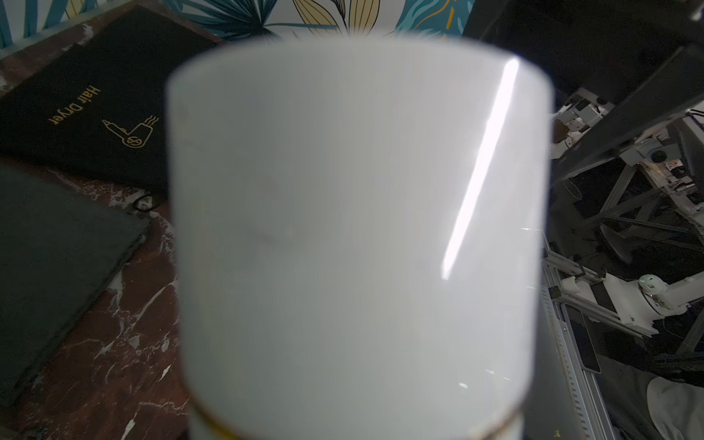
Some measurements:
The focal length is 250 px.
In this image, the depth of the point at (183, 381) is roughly 11.7 inches.
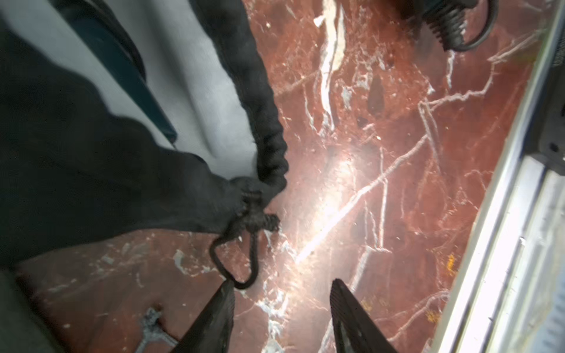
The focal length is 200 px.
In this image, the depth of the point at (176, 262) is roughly 5.3 inches.
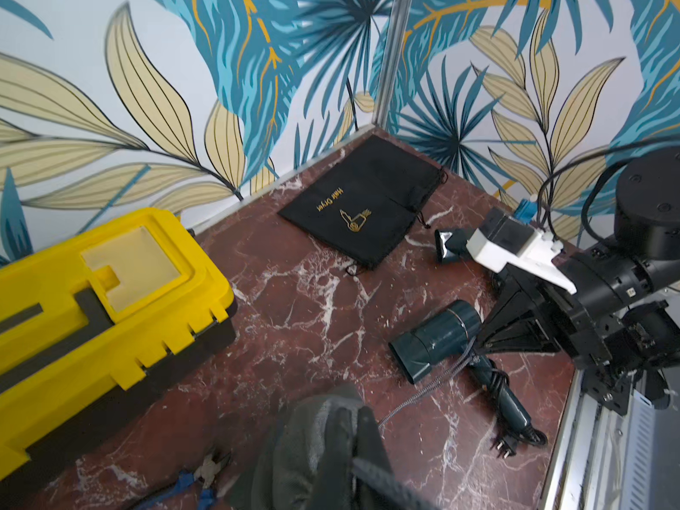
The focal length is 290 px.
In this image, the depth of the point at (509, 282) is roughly 11.8 inches.
